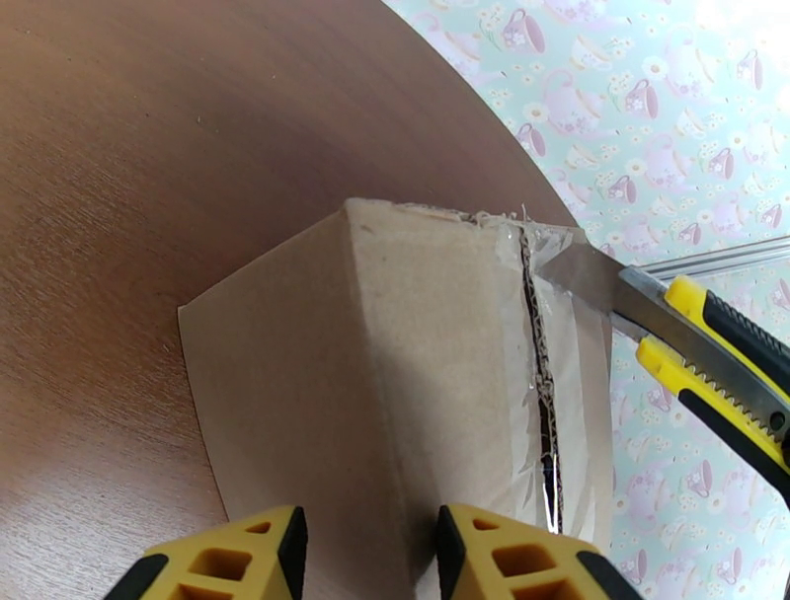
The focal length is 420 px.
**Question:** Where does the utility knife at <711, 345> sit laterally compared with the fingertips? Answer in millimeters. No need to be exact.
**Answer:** 86 right

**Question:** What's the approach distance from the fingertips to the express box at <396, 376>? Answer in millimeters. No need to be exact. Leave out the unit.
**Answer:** 12

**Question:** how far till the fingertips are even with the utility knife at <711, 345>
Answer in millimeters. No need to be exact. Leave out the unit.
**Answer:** 9

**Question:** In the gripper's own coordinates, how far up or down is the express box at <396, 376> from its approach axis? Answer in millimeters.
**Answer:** 33 up

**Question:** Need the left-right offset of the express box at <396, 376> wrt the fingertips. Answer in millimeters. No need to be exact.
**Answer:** 2 right

